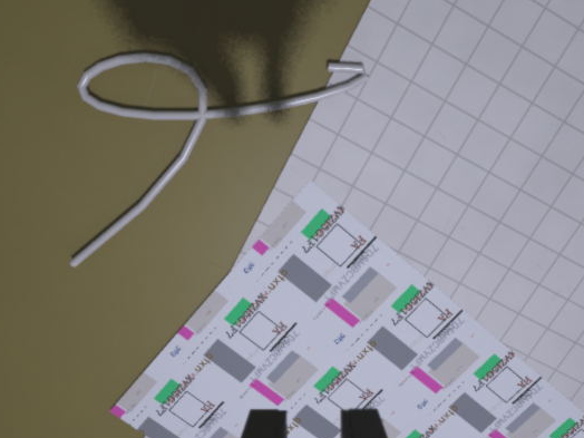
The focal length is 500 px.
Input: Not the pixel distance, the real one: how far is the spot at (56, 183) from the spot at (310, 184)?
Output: 15.3 centimetres
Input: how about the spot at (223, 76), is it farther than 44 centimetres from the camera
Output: nope
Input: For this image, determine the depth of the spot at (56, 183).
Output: 30.5 centimetres
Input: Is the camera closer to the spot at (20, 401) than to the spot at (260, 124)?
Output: nope
